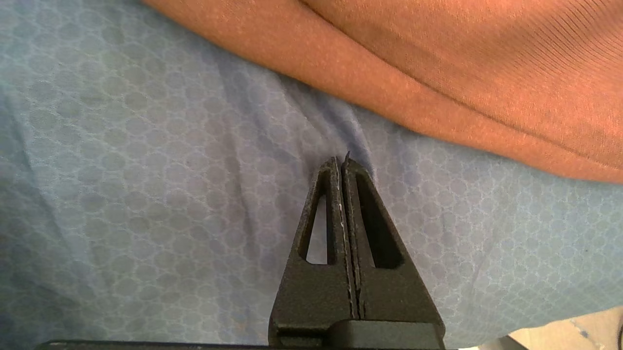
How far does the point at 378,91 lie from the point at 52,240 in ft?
0.419

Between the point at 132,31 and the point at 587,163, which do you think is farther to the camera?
the point at 587,163

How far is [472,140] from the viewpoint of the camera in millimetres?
137

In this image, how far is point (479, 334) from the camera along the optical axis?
15.3cm

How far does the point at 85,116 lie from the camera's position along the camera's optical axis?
0.109m

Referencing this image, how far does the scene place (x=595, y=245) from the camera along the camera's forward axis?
0.160 metres

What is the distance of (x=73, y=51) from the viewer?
107mm

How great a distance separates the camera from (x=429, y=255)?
14.1 centimetres

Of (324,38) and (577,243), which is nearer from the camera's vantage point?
(324,38)

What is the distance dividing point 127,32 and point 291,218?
0.089 meters

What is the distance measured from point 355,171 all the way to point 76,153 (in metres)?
0.097

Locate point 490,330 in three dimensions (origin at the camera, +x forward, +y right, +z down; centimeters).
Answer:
(15.5, 8.8, 7.4)

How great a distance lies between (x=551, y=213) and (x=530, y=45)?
0.081 m

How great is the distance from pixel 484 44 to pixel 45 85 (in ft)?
0.522

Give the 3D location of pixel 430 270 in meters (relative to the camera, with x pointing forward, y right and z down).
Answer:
(0.140, 0.052, 0.040)

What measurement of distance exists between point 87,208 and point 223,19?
80mm

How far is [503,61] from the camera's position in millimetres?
128

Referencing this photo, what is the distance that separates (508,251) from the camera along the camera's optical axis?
150 mm

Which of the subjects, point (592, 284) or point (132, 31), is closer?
point (132, 31)

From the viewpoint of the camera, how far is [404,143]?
5.52 inches

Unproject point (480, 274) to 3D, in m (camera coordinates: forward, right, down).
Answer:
(0.147, 0.078, 0.044)
